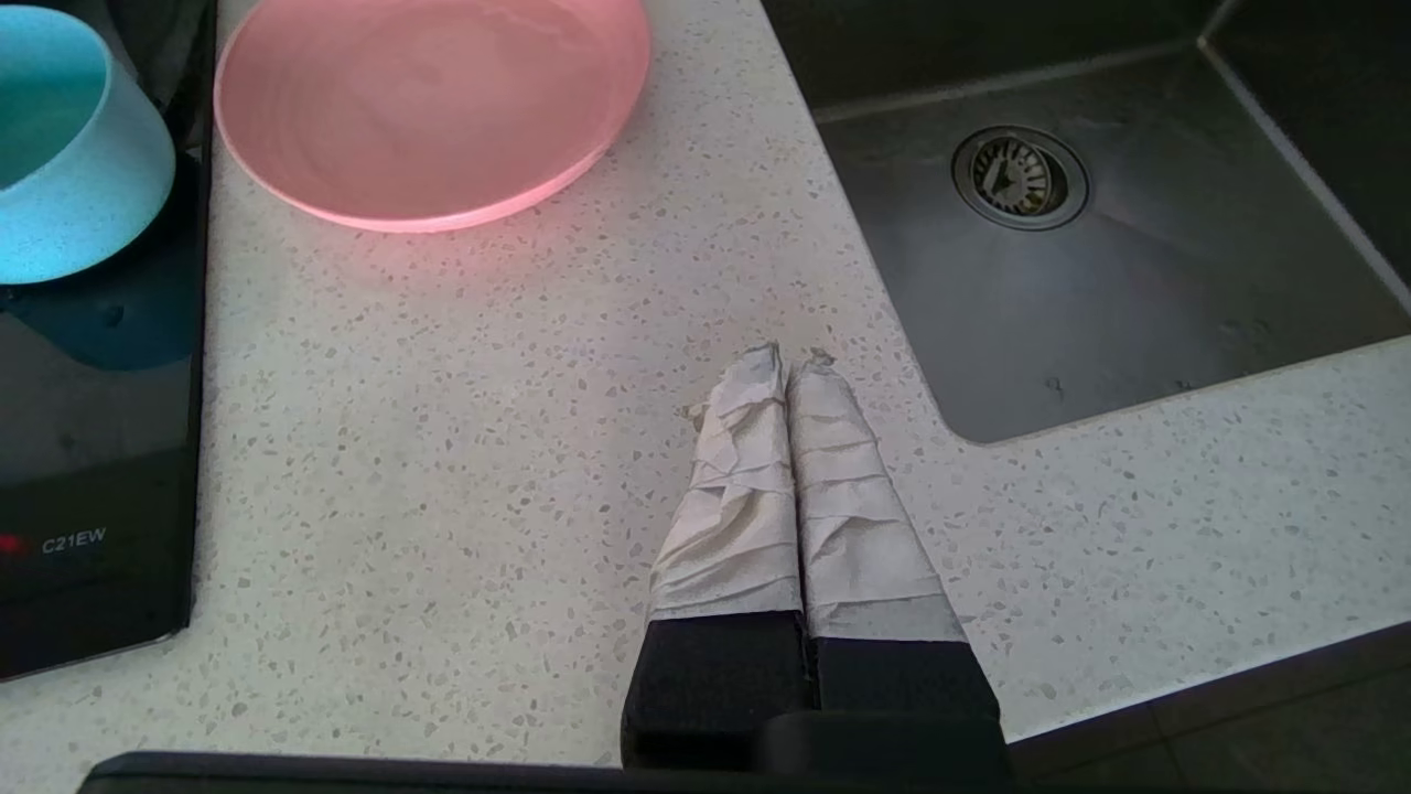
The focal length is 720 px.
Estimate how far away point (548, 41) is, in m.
0.377
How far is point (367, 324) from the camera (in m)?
0.306
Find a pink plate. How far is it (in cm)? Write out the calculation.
Pixel: (430, 105)
Edges: (217, 116), (631, 116)
Apparent span = 631 - 217 = 414 px
Physical span ≈ 18.8 cm
Depth = focal length * physical span / apparent span = 720 * 18.8 / 414 = 32.7 cm
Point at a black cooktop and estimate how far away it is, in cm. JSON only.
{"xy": [100, 463], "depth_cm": 27.5}
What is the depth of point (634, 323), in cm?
30.5
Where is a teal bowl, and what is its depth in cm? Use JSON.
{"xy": [66, 165], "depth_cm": 28.0}
